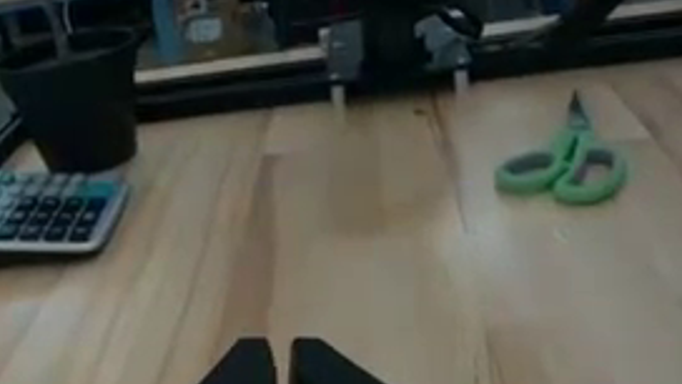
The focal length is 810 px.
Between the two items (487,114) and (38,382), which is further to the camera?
(487,114)

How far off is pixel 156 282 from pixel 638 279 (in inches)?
10.55

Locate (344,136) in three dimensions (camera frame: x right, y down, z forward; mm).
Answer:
(0, -44, 672)

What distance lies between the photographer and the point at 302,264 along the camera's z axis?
489 mm

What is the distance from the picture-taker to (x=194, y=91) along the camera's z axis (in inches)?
31.38

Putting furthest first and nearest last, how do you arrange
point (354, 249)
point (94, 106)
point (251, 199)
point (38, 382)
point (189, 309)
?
point (94, 106) > point (251, 199) > point (354, 249) > point (189, 309) > point (38, 382)

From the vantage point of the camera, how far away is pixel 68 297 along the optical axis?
482 millimetres

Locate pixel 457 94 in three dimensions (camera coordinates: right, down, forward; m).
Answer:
(0.097, -0.083, 0.732)

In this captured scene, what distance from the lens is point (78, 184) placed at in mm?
600

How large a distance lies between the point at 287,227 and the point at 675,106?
314 millimetres

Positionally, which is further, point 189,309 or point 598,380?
point 189,309

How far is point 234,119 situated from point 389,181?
0.219 metres

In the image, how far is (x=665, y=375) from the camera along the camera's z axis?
371 mm

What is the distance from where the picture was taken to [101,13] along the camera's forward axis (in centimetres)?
266.2

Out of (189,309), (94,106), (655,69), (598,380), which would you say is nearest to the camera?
(598,380)

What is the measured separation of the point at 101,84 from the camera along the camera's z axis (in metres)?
0.634

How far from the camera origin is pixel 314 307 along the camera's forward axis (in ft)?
1.466

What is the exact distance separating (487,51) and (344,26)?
0.130 metres

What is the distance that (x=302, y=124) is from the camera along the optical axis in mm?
711

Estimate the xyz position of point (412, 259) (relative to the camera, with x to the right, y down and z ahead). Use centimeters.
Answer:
(3.9, 4.0, 48.2)

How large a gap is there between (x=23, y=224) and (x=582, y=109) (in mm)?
423

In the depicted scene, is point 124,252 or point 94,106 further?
point 94,106

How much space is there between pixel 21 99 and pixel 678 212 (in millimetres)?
476
